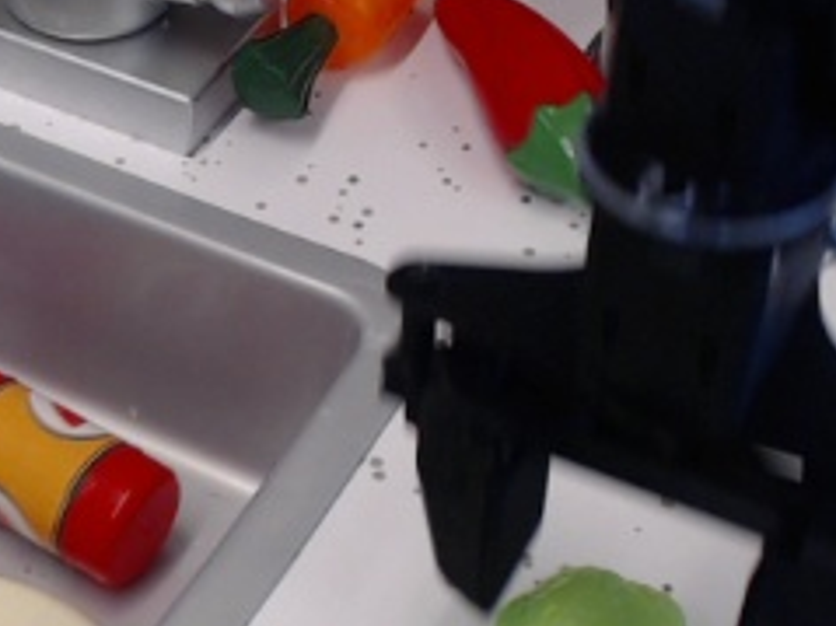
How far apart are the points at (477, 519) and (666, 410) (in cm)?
4.9
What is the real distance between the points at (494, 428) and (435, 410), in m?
0.011
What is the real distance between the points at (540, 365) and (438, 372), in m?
0.023
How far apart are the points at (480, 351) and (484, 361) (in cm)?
0.3
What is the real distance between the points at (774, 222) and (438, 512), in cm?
9.8
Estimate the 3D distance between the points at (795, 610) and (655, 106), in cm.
9.5
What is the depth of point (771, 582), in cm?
35.1
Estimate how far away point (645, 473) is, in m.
0.364
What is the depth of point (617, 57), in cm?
31.1
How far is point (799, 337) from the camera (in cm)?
35.6
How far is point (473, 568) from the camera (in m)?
0.390
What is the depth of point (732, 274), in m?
0.319
